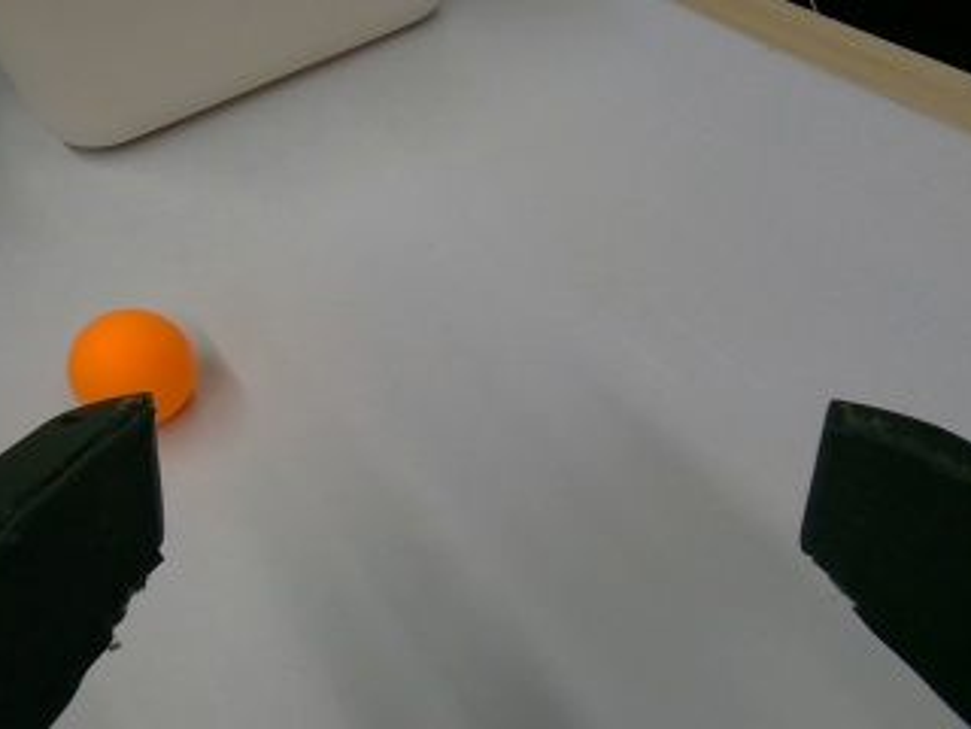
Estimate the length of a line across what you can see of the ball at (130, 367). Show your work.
Real span ≈ 3.9 cm
Edge pixels: (68, 367), (195, 367)
Span in the image = 195 - 68 = 127 px
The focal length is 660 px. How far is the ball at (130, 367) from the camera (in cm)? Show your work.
Depth = focal length * real span / span in the image = 660 * 3.9 / 127 = 20.3 cm
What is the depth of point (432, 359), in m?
0.241
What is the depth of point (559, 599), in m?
0.188
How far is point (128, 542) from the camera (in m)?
0.079
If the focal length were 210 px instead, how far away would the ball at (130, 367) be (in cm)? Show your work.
Depth = focal length * real span / span in the image = 210 * 3.9 / 127 = 6.4 cm
